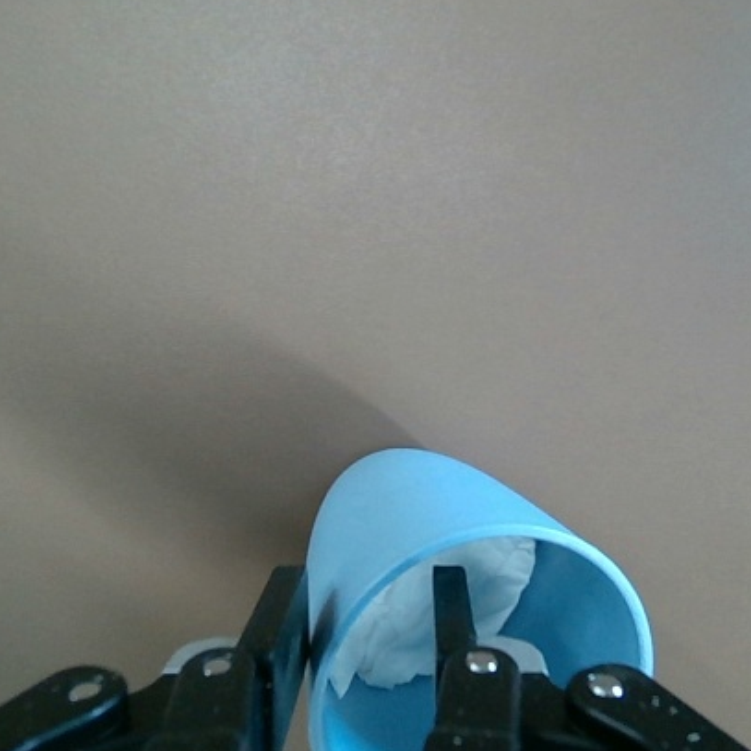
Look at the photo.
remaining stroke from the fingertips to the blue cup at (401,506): 15 millimetres
